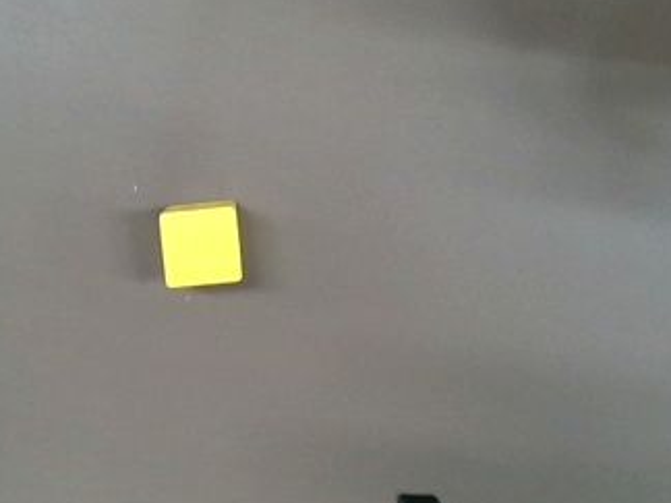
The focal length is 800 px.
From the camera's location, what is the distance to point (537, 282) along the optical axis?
1.936 feet

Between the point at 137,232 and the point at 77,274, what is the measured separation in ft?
0.172

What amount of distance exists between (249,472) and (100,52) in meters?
0.318

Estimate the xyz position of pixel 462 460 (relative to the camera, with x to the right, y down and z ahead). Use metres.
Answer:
(0.090, 0.151, 0.602)

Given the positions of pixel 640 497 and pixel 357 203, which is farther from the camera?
pixel 640 497

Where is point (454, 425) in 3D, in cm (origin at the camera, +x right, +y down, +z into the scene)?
(8.3, 12.5, 59.8)

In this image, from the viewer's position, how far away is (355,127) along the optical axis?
0.560 meters

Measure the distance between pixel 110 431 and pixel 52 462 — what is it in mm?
49

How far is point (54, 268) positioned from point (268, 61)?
8.21 inches

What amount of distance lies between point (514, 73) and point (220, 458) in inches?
13.45

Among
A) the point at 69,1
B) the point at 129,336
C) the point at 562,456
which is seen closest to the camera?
the point at 69,1

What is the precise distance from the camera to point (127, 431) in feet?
1.873

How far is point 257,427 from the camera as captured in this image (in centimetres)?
58.2

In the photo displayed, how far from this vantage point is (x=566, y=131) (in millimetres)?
577

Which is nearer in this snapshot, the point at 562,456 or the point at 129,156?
the point at 129,156

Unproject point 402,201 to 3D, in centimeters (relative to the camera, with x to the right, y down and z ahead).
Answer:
(4.5, -3.5, 57.1)

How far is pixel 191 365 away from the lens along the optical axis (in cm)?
57.0

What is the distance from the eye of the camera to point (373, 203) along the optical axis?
0.569 meters

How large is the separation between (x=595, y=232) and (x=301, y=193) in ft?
0.681

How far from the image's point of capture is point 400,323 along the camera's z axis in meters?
0.583

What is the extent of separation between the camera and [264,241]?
1.848ft

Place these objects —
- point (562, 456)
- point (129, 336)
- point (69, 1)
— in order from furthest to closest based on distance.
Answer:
point (562, 456), point (129, 336), point (69, 1)

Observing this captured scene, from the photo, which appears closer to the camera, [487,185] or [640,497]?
[487,185]
